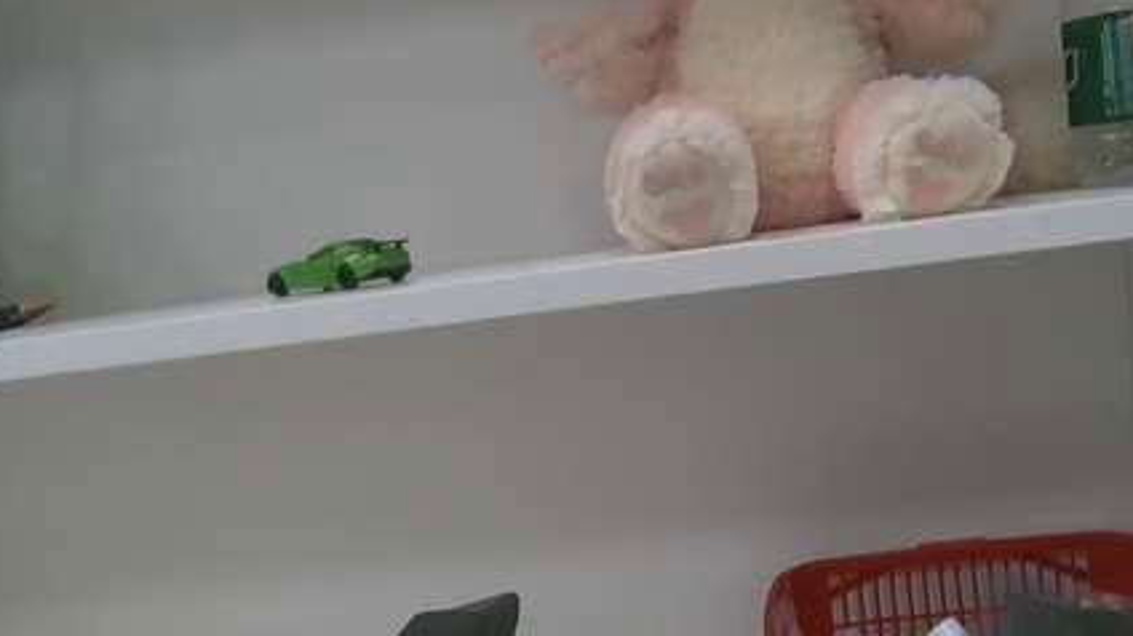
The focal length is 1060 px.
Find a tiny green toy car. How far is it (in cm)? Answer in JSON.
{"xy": [354, 263], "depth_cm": 52.5}
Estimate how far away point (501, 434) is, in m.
0.722
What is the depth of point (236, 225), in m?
0.711
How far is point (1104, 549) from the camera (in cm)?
69.0
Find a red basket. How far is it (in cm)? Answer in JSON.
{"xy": [888, 597], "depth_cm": 71.5}
